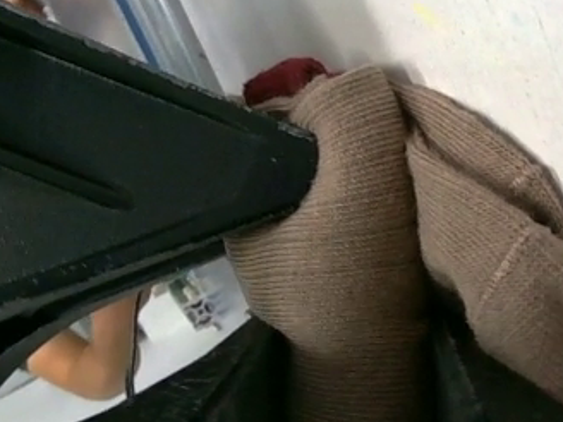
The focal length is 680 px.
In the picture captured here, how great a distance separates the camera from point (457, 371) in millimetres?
99

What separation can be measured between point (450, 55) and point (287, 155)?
35mm

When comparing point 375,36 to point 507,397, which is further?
point 375,36

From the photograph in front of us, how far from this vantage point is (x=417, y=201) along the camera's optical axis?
115 millimetres

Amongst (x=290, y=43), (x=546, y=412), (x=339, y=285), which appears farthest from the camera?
(x=290, y=43)

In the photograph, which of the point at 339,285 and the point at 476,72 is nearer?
the point at 476,72

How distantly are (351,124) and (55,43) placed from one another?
0.052 meters

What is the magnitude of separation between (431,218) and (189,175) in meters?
0.043

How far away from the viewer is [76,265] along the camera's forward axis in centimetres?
12.3

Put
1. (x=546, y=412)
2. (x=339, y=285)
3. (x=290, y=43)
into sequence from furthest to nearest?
(x=290, y=43)
(x=339, y=285)
(x=546, y=412)

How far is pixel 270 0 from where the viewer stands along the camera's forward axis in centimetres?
15.9

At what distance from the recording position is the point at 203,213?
0.123 metres

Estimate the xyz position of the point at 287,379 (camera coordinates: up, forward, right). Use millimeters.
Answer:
(-34, 134, 1)

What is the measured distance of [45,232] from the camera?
0.126 metres

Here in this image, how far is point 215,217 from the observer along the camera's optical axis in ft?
0.400

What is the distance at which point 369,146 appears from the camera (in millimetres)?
115

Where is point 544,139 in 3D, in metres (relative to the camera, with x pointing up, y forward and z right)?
(0.010, 0.088, 0.036)

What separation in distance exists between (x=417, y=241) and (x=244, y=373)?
0.038m

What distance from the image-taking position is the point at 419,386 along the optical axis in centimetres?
12.2

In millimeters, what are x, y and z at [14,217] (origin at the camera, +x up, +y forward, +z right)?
(-1, 127, -47)

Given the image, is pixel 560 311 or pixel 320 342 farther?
pixel 320 342

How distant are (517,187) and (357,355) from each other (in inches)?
1.69
